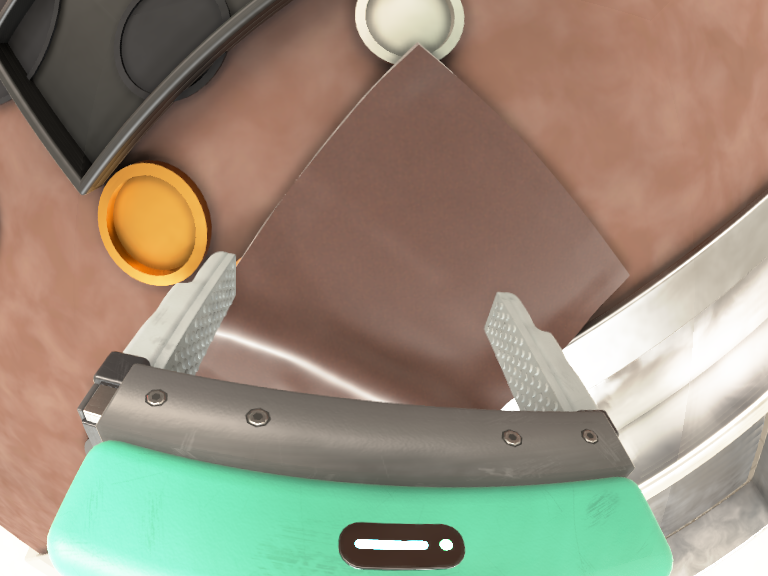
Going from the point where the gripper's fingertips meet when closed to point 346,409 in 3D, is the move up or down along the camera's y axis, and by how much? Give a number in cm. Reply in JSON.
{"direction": "down", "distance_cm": 2.1}

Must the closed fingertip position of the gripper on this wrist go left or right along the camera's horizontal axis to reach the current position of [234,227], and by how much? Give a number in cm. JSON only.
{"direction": "left", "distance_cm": 7.7}

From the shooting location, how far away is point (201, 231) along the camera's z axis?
202mm

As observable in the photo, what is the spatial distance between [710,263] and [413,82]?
0.811 feet

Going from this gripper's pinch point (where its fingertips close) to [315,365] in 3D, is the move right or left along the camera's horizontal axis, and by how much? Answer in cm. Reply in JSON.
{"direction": "left", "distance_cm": 3.4}

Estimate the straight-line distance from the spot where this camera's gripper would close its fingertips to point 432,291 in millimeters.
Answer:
76

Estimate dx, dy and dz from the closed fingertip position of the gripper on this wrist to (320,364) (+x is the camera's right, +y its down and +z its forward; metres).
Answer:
(-0.030, 0.043, 0.065)

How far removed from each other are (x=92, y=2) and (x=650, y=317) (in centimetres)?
41.2

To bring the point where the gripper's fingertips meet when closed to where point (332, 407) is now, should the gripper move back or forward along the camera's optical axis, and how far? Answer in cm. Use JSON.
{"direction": "back", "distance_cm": 9.0}

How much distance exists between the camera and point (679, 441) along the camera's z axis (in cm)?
26.8

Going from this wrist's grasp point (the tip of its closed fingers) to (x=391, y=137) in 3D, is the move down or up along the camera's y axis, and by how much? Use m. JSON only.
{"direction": "up", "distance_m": 0.078}

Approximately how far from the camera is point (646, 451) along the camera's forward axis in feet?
0.934

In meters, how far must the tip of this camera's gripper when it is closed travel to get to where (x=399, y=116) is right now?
0.090

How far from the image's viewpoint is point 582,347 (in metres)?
0.250

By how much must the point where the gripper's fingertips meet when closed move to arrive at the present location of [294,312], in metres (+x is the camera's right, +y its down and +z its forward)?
(-0.044, 0.012, 0.056)

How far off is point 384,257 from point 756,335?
0.385m

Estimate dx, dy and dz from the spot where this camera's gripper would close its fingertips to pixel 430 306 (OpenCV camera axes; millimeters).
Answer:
(35, 9, 72)

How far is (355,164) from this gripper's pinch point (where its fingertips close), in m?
0.072

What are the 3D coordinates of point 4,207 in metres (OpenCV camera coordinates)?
(-0.273, -0.058, 0.187)

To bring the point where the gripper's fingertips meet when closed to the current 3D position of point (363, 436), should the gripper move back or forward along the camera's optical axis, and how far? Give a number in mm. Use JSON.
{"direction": "back", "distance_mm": 96}
